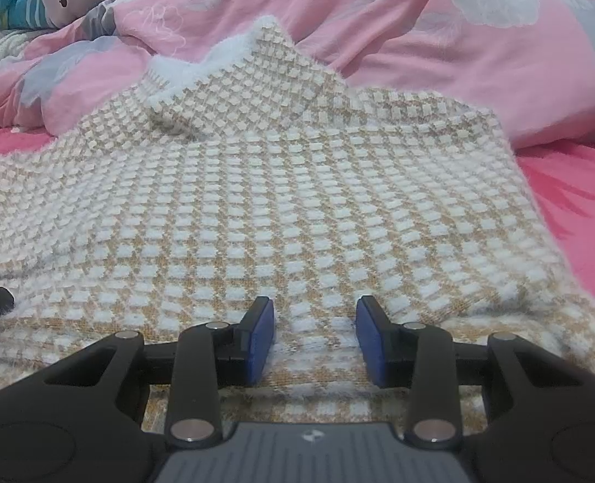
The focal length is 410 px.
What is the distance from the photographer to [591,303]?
0.424 feet

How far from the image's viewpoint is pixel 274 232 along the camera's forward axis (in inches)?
7.16

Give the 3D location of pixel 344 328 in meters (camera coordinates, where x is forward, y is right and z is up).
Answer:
(0.130, 0.015, -0.028)

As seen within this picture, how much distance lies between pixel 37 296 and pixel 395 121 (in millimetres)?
244

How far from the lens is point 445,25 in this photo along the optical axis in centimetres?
31.1

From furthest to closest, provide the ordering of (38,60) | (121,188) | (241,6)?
(38,60) → (241,6) → (121,188)

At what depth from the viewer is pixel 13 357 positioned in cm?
12.9

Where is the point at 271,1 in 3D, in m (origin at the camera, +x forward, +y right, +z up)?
(0.369, -0.029, 0.245)

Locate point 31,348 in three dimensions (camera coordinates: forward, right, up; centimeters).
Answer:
(13.1, -10.2, -4.2)

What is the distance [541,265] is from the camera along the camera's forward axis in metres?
0.144

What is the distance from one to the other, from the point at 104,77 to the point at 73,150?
0.154 m

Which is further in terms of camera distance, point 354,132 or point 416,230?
point 354,132

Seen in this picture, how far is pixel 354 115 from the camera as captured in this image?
27.6 centimetres

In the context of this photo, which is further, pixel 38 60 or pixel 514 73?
pixel 38 60

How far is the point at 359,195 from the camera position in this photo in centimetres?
20.4

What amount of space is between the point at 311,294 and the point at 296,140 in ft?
0.461

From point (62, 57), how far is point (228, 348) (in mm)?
552

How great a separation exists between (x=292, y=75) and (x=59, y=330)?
0.792 feet

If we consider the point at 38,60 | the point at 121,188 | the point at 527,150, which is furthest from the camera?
the point at 38,60

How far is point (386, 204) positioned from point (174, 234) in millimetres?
100

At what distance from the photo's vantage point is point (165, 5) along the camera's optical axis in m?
0.416

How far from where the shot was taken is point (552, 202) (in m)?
0.234

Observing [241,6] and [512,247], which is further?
[241,6]
